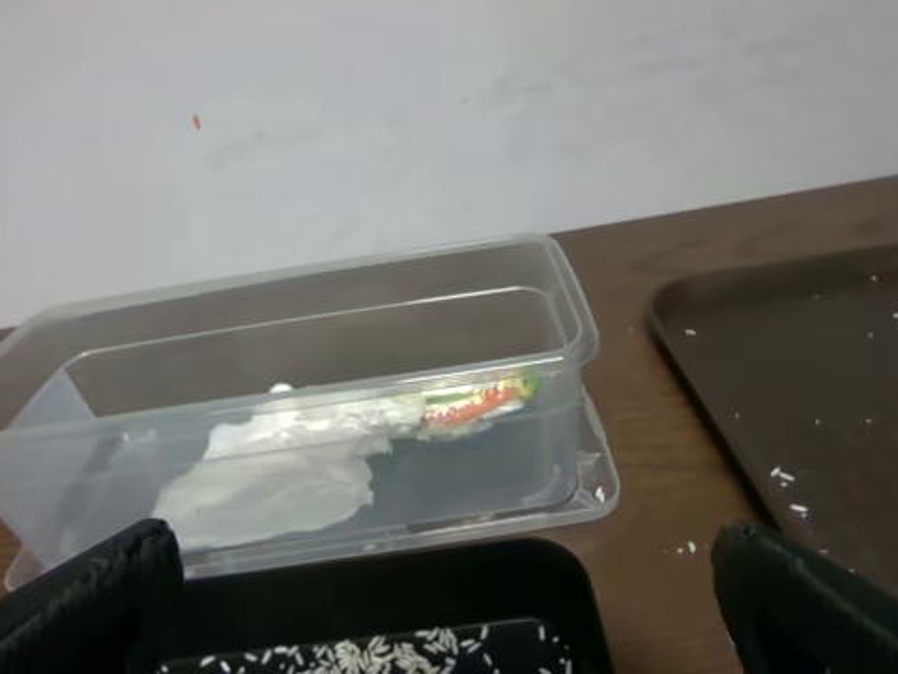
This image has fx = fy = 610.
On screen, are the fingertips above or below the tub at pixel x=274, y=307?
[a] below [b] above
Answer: a
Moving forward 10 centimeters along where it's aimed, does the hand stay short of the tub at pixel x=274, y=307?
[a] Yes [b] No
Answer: a
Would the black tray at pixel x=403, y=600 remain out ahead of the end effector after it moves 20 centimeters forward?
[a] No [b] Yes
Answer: a
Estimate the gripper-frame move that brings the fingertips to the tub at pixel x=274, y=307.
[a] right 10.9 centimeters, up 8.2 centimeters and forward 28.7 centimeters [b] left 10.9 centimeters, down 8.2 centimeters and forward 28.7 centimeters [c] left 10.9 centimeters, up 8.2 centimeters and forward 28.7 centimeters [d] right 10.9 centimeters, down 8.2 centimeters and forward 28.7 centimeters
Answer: b
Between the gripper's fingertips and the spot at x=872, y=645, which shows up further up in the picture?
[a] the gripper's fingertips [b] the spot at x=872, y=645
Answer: a
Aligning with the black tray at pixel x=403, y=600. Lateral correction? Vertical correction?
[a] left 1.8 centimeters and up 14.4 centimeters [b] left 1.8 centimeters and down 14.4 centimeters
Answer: b
